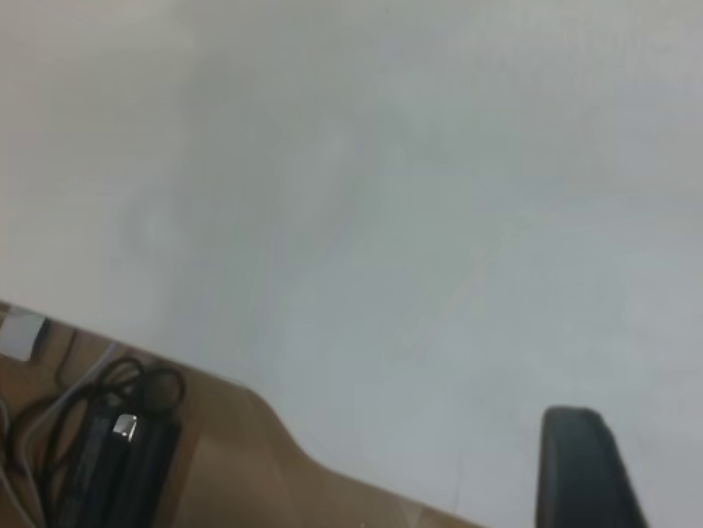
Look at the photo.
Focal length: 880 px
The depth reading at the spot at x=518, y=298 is 451 mm.
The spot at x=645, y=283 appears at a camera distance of 443 mm.
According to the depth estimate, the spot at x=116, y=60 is 533 mm from the camera.
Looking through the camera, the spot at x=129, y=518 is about 1326 mm away.
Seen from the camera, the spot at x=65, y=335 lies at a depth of 1478 mm.
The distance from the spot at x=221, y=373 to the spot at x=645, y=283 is 223 mm.
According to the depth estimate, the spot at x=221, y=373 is 468 mm from the camera.
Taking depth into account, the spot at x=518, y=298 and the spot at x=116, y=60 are 278 mm apart.
